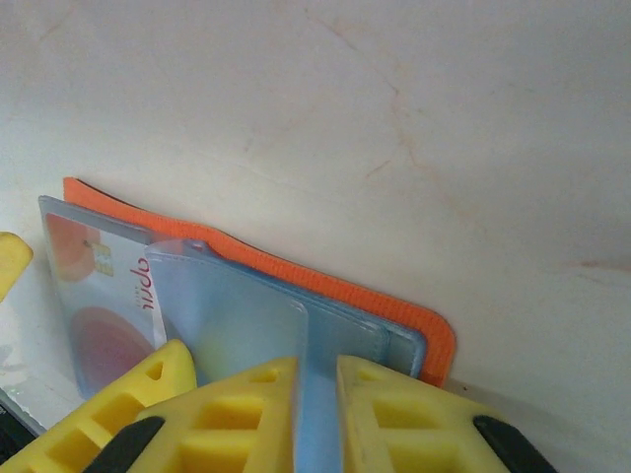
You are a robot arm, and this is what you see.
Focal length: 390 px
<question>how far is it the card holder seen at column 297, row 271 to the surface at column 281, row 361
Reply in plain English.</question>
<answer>The direct distance between the card holder seen at column 297, row 271 and the surface at column 281, row 361 works out to 0.023 m.</answer>
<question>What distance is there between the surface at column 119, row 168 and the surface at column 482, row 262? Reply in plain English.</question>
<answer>The direct distance between the surface at column 119, row 168 and the surface at column 482, row 262 works out to 0.115 m.</answer>
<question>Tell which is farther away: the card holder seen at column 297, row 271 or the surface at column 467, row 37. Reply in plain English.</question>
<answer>Out of the card holder seen at column 297, row 271 and the surface at column 467, row 37, the one further from the camera is the card holder seen at column 297, row 271.</answer>
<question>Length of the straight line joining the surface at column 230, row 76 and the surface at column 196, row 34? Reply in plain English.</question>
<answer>distance from the surface at column 230, row 76 to the surface at column 196, row 34 is roughly 0.014 m</answer>
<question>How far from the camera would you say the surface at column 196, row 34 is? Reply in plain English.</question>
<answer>From the lens, the surface at column 196, row 34 is about 0.095 m away.</answer>
